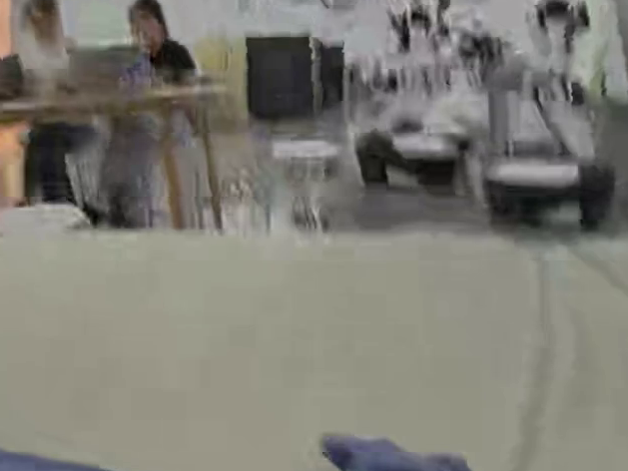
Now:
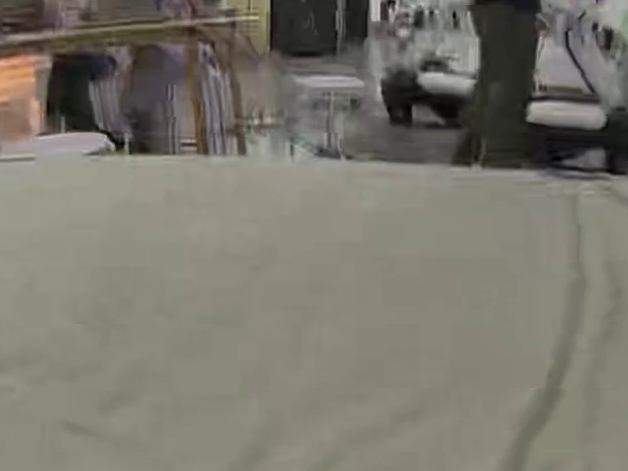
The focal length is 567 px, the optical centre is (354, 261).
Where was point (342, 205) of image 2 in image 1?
[315, 277]
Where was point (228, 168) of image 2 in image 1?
[203, 239]
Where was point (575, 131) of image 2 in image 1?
[548, 189]
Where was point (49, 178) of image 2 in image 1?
[27, 249]
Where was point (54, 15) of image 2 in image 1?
[32, 84]
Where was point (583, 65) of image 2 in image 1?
[554, 122]
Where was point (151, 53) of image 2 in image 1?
[128, 122]
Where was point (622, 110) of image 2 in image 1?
[594, 166]
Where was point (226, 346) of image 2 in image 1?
[199, 426]
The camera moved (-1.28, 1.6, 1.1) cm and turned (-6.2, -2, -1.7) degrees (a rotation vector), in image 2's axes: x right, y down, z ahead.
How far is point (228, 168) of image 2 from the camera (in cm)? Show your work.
In image 1: (203, 239)
Lens distortion: small
Corrected for the turn = (203, 239) rotated by (6.2, 2, 1.7) degrees = (224, 173)
Shift in y = 173 - 168 = 5 px, too small to triangulate
Estimated depth ≈ 108.0 cm
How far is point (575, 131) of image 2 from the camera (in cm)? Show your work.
In image 1: (548, 189)
Lens distortion: too large to triangulate
Estimated depth ≈ 277.3 cm
